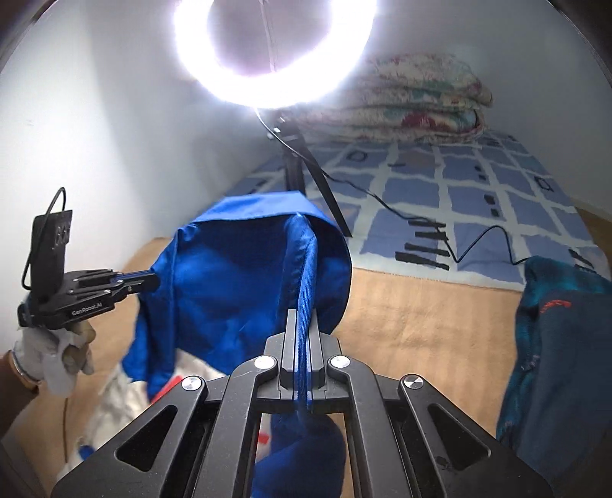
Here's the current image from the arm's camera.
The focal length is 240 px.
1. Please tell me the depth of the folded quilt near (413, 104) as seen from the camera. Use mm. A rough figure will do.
558
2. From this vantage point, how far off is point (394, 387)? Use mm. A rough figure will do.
66
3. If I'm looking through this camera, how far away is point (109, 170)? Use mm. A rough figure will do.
288
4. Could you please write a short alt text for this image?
Gripper jaws hold a blue cloth beneath a glowing ring light.
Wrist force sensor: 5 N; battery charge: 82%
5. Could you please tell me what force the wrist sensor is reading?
The wrist force sensor is reading 5 N.
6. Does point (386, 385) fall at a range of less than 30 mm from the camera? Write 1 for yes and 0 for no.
0
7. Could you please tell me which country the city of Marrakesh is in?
Marrakesh is in Morocco.
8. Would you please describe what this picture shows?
A dark gripper reaches toward blue fabric on a bed-like surface, while a gloved hand holds another black gripper device at the left and a bright ring light glows above, with folded bedding in the background.
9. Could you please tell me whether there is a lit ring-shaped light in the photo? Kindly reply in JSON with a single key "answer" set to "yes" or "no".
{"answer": "yes"}
